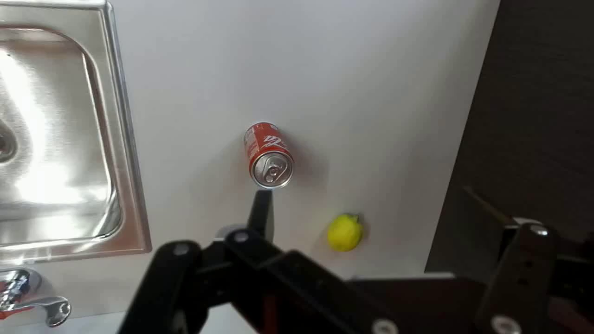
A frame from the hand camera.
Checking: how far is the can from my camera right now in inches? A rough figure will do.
16 in
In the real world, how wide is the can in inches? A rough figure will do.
2 in
